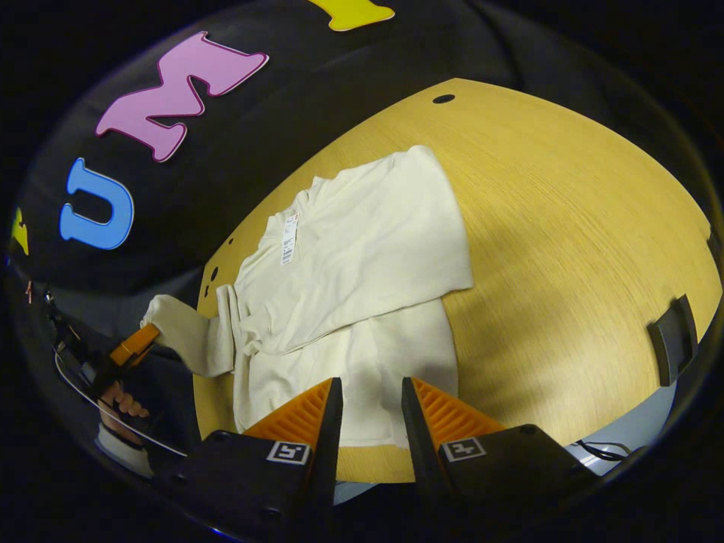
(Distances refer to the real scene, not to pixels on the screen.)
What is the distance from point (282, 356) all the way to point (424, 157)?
1.246ft

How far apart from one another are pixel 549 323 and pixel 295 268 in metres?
0.362

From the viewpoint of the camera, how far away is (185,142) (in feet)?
1.268

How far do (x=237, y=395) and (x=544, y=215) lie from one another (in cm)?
51.5

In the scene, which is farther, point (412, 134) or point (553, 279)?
point (412, 134)

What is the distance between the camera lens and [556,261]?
0.168m

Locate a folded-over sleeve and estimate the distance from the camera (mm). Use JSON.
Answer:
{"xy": [373, 226], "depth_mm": 310}

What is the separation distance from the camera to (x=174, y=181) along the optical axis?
1.520ft

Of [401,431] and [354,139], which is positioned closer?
[401,431]

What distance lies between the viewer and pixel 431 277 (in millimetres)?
224

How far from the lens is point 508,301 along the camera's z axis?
0.610 ft

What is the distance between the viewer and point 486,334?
18.6 cm

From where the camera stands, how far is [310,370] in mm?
276

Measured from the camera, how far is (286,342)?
32.1 centimetres

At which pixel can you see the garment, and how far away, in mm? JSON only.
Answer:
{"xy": [350, 279], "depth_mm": 286}

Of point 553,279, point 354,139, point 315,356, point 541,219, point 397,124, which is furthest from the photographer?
point 354,139

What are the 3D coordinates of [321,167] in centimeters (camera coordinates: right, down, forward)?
(-9.9, -29.1, 53.8)

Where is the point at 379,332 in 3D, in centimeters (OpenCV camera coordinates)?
(1.7, 6.7, 22.6)

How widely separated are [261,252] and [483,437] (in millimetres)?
521
